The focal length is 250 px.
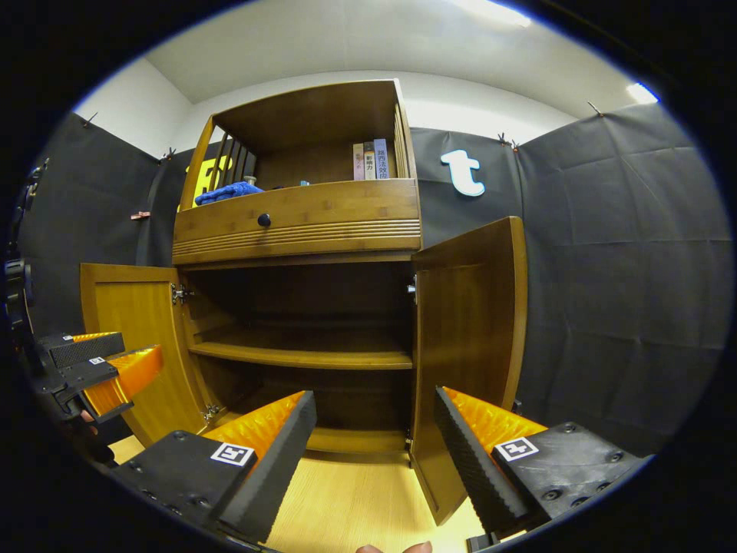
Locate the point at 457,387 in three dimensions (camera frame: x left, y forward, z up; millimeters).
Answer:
(-97, 230, -136)

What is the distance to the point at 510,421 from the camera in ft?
0.266

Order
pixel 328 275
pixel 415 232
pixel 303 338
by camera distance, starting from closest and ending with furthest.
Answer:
1. pixel 415 232
2. pixel 303 338
3. pixel 328 275

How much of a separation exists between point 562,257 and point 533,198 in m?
0.374

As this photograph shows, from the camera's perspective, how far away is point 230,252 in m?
0.446

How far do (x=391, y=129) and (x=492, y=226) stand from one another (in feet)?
2.556

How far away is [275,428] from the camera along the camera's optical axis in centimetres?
9.3

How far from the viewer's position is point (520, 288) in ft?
0.455

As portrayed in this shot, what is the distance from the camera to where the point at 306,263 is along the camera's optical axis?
0.450 metres

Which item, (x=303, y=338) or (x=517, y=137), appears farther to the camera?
(x=517, y=137)

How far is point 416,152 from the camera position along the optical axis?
1040 millimetres

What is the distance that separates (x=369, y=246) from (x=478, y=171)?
96.4 cm

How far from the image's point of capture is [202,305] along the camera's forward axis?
1.859ft

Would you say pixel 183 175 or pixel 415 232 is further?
pixel 183 175

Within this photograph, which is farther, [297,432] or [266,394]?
[266,394]

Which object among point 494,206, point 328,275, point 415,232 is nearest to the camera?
point 415,232

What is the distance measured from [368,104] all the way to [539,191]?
88.9cm

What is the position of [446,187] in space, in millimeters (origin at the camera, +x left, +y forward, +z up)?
(-356, 1019, 466)

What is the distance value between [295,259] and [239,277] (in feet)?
1.468

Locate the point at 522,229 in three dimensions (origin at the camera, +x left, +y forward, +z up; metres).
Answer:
(-0.105, 0.141, 0.037)

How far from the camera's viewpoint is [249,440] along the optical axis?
0.255ft

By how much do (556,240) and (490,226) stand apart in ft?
3.203

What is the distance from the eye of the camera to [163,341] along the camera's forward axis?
400 mm
